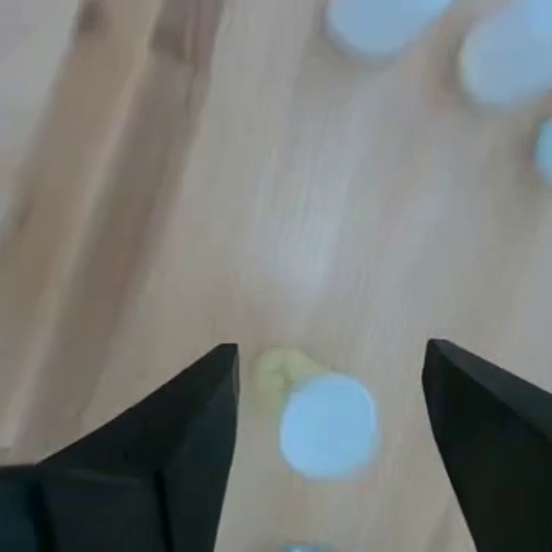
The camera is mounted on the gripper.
If this photo were flipped horizontally, would the small bottle at (546, 39) appear on the right or left side of the gripper? Answer: left
Would pulling the white bottle cap at (328, 427) toward the small bottle at (546, 39) mean dragging it to the right in the image? Answer: yes
